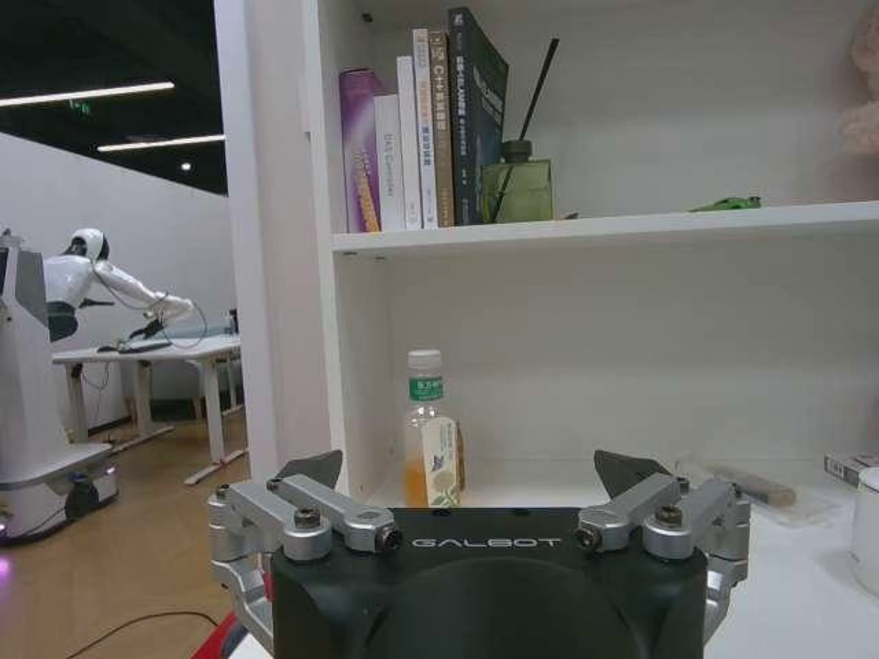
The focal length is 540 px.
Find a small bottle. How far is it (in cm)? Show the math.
Position in the image: (431, 470)
Endpoints: (404, 429), (456, 429)
Apparent span = 456 − 404 = 52 px
True span ≈ 6.2 cm
Depth = focal length × true span ÷ apparent span = 540 × 6.2 ÷ 52 = 64.4 cm
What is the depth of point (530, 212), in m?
0.70
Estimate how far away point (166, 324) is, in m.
3.06
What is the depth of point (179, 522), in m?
2.50
